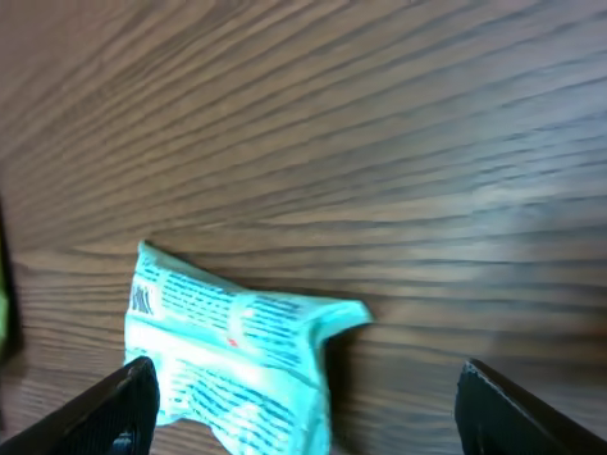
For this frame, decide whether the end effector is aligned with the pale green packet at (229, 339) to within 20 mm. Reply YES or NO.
NO
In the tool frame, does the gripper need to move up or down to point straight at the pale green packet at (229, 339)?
Shift down.
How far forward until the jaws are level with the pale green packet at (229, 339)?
1.9 in along the approach axis.
